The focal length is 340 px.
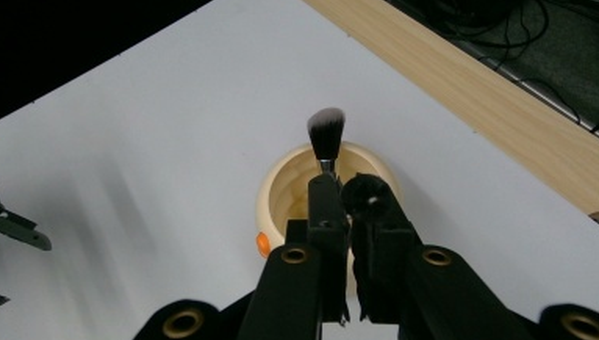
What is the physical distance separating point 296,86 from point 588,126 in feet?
4.059

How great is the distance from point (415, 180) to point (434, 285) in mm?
280

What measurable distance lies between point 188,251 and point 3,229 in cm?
13.9

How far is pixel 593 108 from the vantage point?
1165 millimetres

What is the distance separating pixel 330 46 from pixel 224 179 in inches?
8.54

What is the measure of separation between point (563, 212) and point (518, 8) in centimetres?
153.7

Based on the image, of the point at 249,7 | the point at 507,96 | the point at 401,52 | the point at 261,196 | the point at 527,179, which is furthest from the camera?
the point at 249,7

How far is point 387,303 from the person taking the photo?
78 millimetres

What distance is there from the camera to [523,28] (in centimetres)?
138.1

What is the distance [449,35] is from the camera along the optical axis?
4.706 ft

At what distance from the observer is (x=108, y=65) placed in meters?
0.482

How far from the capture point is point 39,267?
1.154 ft

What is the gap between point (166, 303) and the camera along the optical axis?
1.024ft

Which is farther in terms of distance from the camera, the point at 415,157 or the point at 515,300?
the point at 415,157

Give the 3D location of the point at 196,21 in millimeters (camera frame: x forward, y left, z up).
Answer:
(500, 149, 215)

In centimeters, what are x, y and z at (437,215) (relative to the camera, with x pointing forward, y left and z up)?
(30.8, -12.7, -4.2)

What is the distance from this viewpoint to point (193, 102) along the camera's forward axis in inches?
16.76

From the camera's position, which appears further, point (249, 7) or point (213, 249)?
point (249, 7)

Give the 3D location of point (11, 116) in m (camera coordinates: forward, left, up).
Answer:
(0.459, 0.379, 0.070)

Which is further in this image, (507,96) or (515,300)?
(507,96)

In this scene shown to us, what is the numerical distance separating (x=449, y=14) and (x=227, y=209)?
4.669 ft

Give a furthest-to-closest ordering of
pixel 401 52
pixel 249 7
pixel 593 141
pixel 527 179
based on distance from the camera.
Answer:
pixel 249 7 → pixel 401 52 → pixel 593 141 → pixel 527 179

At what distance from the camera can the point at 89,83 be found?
469 mm
